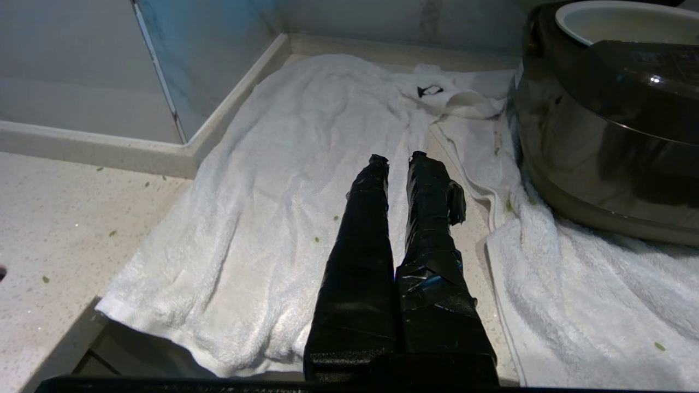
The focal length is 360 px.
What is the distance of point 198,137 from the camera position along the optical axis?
18.61 inches

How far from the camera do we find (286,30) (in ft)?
2.49

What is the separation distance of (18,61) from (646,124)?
0.64m

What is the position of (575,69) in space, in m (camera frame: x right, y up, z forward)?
(0.217, 0.127, 0.338)

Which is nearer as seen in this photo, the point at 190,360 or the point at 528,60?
the point at 190,360

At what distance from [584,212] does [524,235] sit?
0.06 meters

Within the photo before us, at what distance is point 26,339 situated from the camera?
335 millimetres

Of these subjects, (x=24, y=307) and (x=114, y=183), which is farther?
(x=114, y=183)

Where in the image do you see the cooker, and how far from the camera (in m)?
(600, 137), 0.321 m

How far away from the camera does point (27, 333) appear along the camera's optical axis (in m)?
0.34

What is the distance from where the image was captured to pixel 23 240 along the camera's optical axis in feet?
1.37

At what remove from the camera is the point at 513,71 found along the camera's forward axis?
0.66 metres

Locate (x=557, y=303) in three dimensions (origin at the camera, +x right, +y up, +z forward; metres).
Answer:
(0.201, -0.097, 0.343)

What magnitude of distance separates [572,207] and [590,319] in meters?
0.11

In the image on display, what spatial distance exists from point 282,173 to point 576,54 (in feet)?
1.18

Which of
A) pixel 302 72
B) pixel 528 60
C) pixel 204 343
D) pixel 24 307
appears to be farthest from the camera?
pixel 302 72

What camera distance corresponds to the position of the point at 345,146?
0.54 m

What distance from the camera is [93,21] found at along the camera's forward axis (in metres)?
0.36
